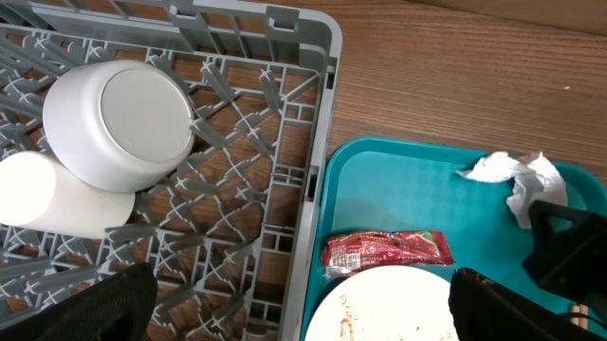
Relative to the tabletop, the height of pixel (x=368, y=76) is 0.0 cm.
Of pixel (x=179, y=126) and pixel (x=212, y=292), pixel (x=212, y=292) is lower.
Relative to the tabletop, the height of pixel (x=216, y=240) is 2.1 cm.
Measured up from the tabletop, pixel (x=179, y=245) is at 3.3 cm.
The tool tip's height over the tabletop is 25.1 cm.
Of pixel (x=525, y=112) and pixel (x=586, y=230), pixel (x=586, y=230) is higher.
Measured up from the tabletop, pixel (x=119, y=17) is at 6.9 cm.
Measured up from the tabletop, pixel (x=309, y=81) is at 2.3 cm.
